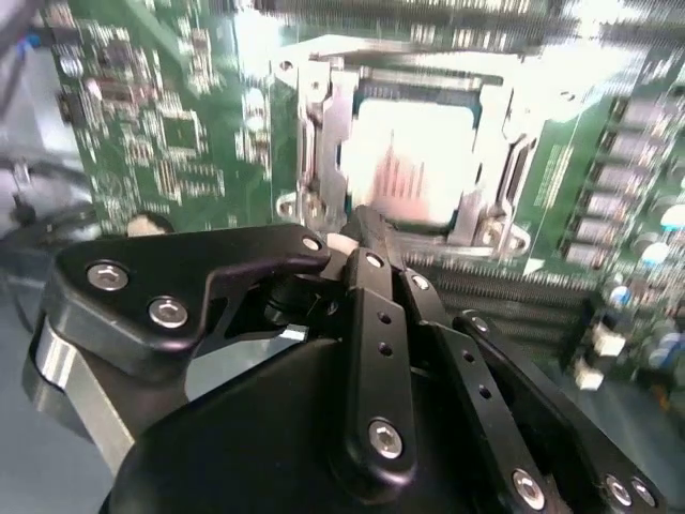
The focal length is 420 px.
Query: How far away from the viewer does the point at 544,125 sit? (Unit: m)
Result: Roughly 0.144 m
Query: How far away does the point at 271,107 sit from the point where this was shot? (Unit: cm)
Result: Roughly 16.0 cm
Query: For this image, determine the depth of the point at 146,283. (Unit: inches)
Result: Roughly 2.9 in
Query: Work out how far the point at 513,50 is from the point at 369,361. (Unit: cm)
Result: Roughly 11.2 cm
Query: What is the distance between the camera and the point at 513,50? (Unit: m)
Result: Roughly 0.132 m
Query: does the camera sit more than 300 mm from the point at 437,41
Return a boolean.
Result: False
